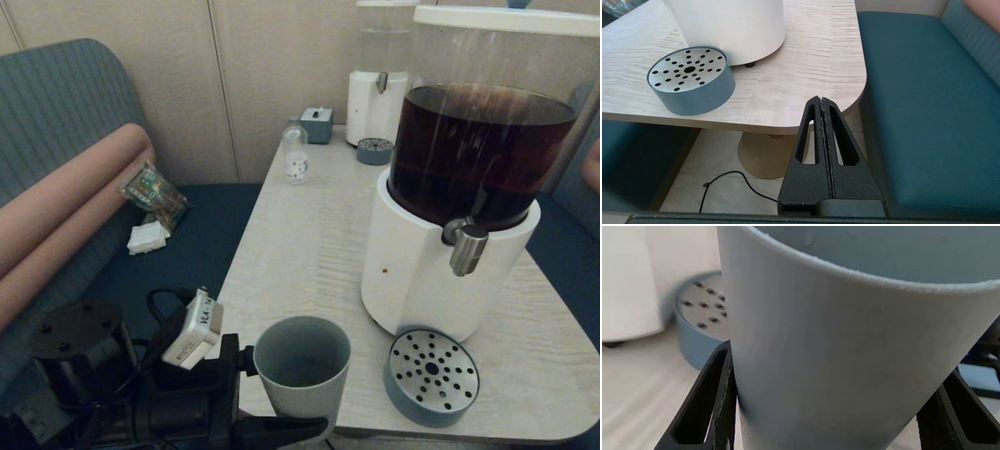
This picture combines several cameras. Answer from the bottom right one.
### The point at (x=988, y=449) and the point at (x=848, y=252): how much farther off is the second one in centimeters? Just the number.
4.4

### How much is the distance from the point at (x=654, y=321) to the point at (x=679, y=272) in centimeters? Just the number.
5.6

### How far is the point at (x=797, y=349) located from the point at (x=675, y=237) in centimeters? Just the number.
26.8

